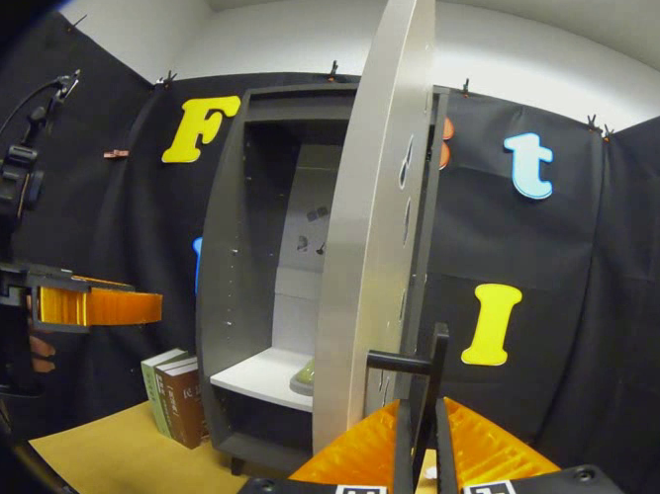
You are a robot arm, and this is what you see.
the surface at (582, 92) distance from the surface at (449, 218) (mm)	1021
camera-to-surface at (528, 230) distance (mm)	879
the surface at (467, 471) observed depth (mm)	63
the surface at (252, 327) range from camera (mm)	711
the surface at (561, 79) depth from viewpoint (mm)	962
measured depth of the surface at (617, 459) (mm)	429
